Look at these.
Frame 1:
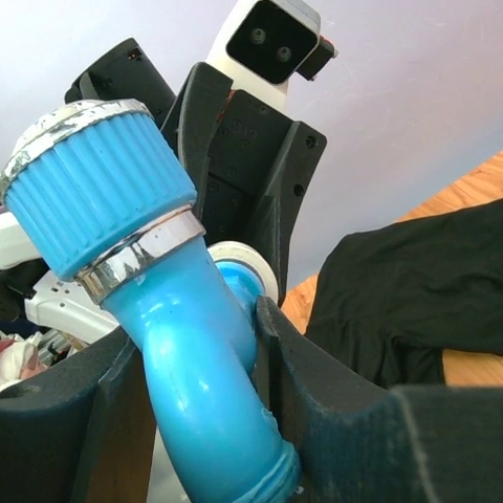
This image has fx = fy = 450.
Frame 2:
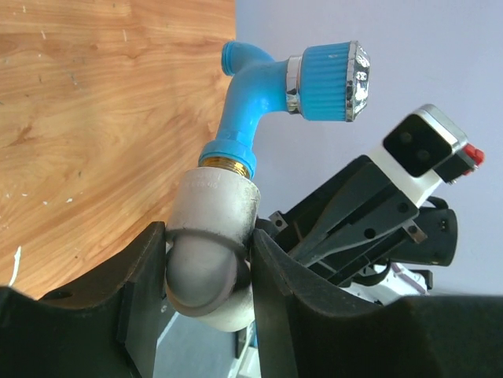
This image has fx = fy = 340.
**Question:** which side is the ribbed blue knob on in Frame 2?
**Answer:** right

